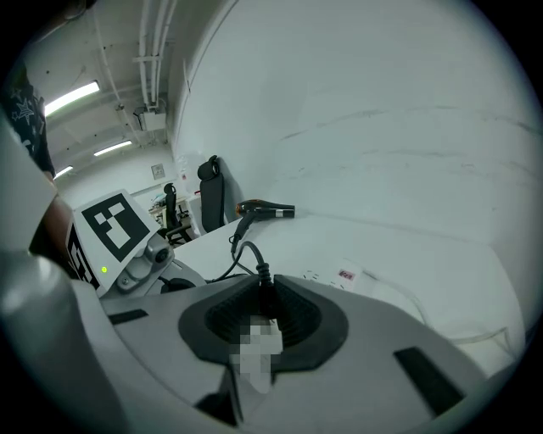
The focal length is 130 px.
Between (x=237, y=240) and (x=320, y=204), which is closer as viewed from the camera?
(x=237, y=240)

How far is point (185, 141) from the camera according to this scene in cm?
169.0

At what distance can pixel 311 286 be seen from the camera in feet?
0.267

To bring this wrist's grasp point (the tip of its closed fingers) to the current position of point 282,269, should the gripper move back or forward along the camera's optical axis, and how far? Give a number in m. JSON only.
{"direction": "forward", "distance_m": 0.150}

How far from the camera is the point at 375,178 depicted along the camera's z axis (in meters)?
0.287

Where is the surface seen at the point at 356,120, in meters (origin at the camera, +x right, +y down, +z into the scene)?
(0.235, -0.255, 0.263)

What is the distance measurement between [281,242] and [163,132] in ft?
16.921

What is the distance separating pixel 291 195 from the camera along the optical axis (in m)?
0.541

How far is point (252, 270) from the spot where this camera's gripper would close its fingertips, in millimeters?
180

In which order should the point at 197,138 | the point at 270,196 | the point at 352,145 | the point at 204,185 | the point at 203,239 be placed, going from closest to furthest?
1. the point at 352,145
2. the point at 203,239
3. the point at 270,196
4. the point at 204,185
5. the point at 197,138

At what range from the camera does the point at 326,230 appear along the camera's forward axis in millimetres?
355

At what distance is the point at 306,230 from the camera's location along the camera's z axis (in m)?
0.380

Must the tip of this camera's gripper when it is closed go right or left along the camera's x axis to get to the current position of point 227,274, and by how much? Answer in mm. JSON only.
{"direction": "left", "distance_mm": 87}

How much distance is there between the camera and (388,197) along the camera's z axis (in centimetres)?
27.5

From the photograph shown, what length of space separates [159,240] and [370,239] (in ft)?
1.310

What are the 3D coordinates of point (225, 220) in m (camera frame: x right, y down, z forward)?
(-0.428, 0.064, 1.172)

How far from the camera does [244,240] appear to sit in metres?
0.400

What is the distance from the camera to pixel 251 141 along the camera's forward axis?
1.983 feet

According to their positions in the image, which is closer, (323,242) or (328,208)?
(323,242)

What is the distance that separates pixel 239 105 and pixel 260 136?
0.846 feet

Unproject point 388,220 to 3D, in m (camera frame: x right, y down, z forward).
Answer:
(0.339, 0.019, 0.292)

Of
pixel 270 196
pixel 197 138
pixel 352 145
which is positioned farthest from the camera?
pixel 197 138

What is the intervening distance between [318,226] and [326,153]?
23.8 cm

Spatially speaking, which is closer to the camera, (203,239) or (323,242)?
(323,242)

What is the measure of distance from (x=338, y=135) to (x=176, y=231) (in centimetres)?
143.5

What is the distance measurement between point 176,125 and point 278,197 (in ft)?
9.159

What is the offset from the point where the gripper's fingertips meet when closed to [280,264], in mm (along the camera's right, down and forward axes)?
(29, 58, 166)
